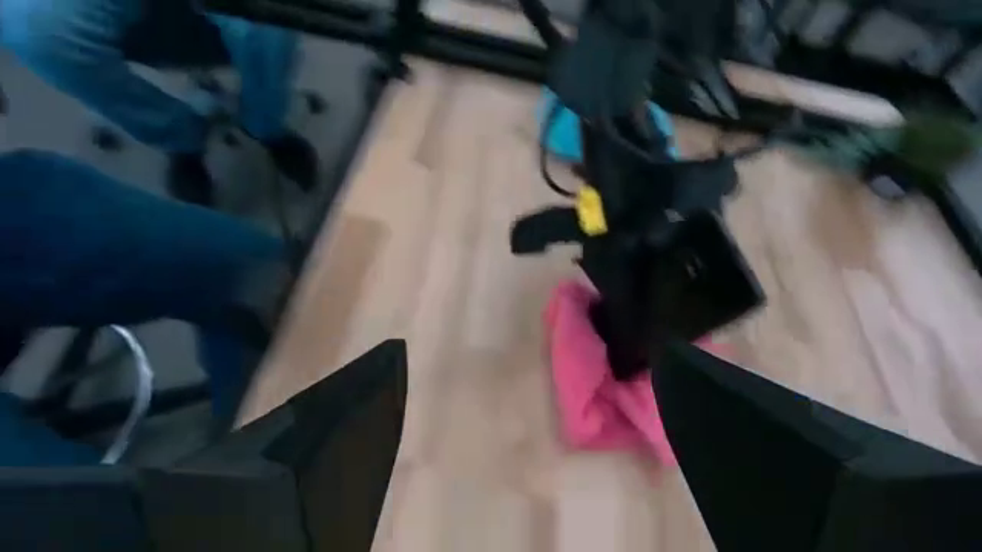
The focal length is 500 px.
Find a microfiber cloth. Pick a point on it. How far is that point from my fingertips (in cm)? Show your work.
Where the fingertips would meet: at (536, 362), depth ~ 10.9 cm
Microfiber cloth: at (608, 407), depth ~ 39.2 cm
Ahead = object depth - fingertip depth = 39.2 - 10.9 = 28.3 cm
Right of the fingertips ~ 8.4 cm
Down from the fingertips ~ 8.3 cm
Straight-line distance = sqrt(ahead**2 + right**2 + down**2) = sqrt(28.3**2 + 8.4**2 + 8.3**2) = 30.7 cm
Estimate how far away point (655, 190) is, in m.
0.339
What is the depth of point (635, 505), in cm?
35.9
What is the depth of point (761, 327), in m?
0.479
